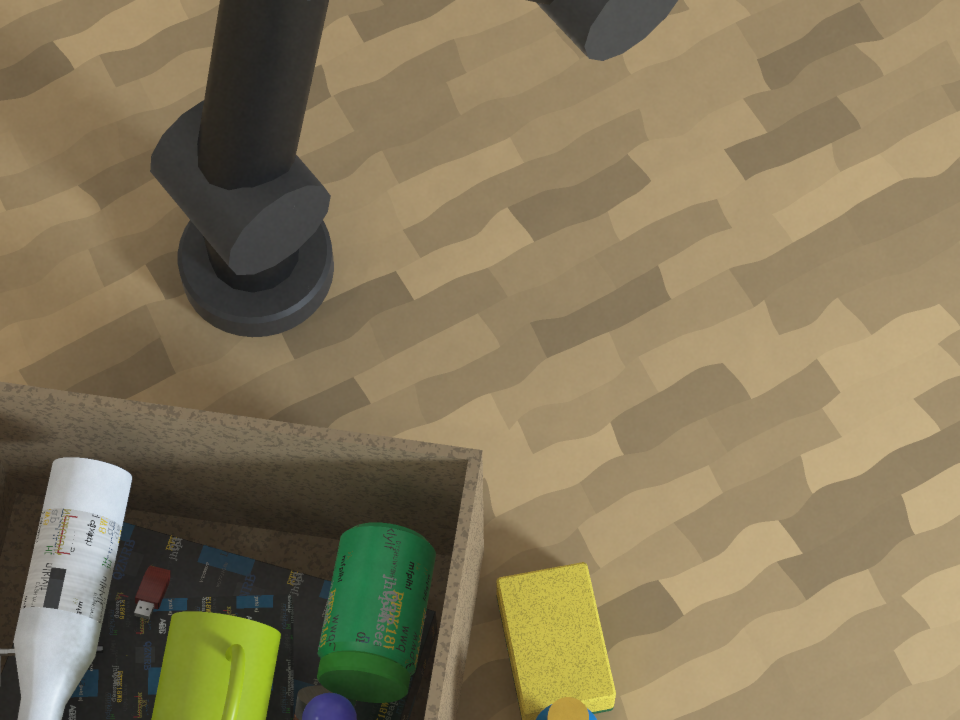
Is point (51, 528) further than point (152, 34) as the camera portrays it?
No

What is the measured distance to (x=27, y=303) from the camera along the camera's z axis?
6.541 ft

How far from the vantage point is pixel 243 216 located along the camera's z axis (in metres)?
1.804

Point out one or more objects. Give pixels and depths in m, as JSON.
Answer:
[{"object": "sponge", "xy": [555, 639], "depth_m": 1.824}]

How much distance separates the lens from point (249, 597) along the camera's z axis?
173.7 cm

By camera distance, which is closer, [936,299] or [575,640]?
[575,640]

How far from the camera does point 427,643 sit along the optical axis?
1.822 meters

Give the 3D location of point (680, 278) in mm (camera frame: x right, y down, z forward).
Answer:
(174, -71, 2000)

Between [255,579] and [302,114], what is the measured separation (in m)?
0.369

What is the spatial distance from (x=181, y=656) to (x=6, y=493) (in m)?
0.314

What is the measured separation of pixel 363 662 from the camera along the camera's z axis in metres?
1.660

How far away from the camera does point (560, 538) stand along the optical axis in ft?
6.239

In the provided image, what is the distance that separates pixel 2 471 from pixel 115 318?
0.190 meters

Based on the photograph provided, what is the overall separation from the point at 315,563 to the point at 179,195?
0.319 metres

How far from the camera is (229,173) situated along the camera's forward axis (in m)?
1.795

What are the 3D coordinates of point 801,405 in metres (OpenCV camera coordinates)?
(0.271, 0.038, 1.950)

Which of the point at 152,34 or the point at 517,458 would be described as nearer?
the point at 517,458

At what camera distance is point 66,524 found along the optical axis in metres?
1.690
